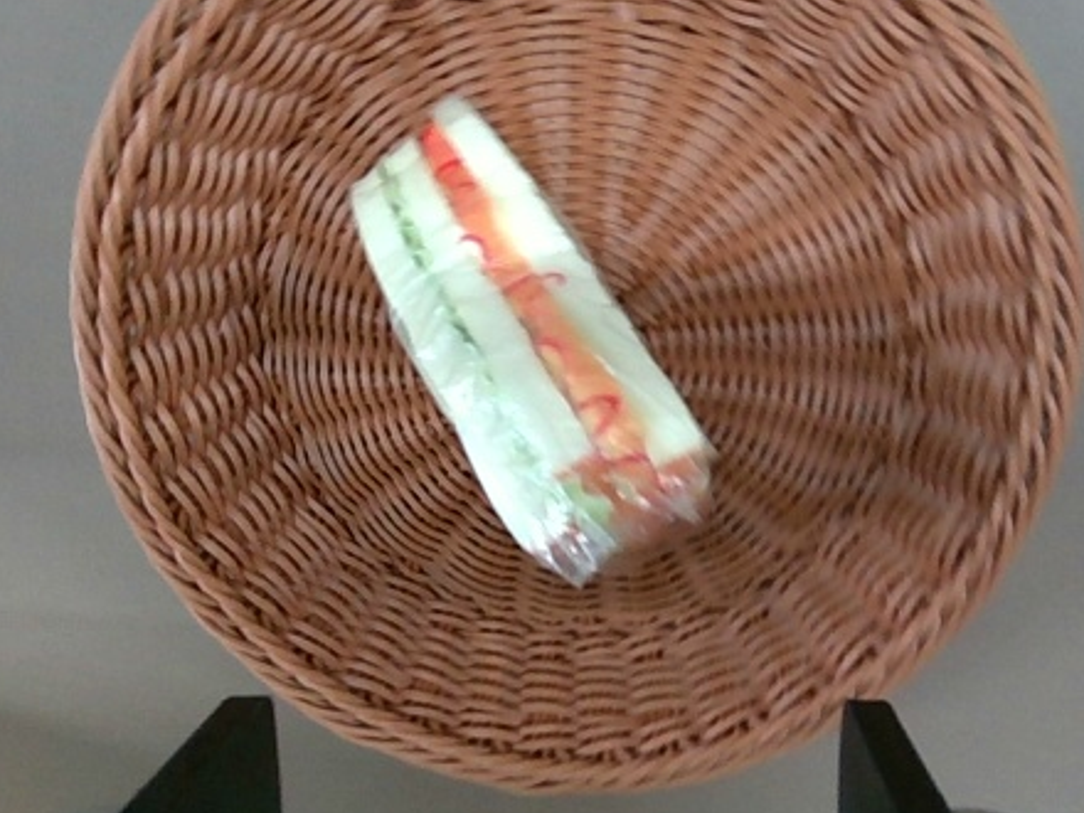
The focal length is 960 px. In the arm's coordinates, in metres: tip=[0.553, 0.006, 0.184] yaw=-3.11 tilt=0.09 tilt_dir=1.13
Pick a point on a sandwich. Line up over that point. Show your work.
Sandwich: at (525, 346)
Where the gripper would land: (590, 585)
Offset right in the image ≈ -0.016 m
Offset up in the image ≈ 0.050 m
Image right, in the arm's axes = (cos(yaw), sin(yaw)) = (cos(-3.11), sin(-3.11)) = (-1.000, -0.032)
Image up, in the arm's axes = (-sin(yaw), cos(yaw)) = (0.032, -1.000)
Move = offset right · image right + offset up · image up = -0.016 · (-1.000, -0.032) + 0.050 · (0.032, -1.000) = (0.018, -0.049) m
Goal = tip + move = (0.553, 0.006) + (0.018, -0.049) = (0.571, -0.043) m
Distance to move = √(0.018² + (-0.049)²) = 0.052 m
Lined up to begin with (within 0.02 m)? 0.052 ≥ 0.02, so no
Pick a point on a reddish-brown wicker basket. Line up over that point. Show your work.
Reddish-brown wicker basket: at (880, 176)
Where the gripper would land: (590, 585)
Offset right in the image ≈ 0.085 m
Offset up in the image ≈ 0.087 m
Image right, in the arm's axes = (cos(yaw), sin(yaw)) = (cos(-3.11), sin(-3.11)) = (-1.000, -0.032)
Image up, in the arm's axes = (-sin(yaw), cos(yaw)) = (0.032, -1.000)
Move = offset right · image right + offset up · image up = 0.085 · (-1.000, -0.032) + 0.087 · (0.032, -1.000) = (-0.082, -0.090) m
Goal = tip + move = (0.553, 0.006) + (-0.082, -0.090) = (0.471, -0.084) m
Distance to move = √((-0.082)² + (-0.090)²) = 0.122 m
Lined up to begin with (within 0.02 m)? 0.122 ≥ 0.02, so no
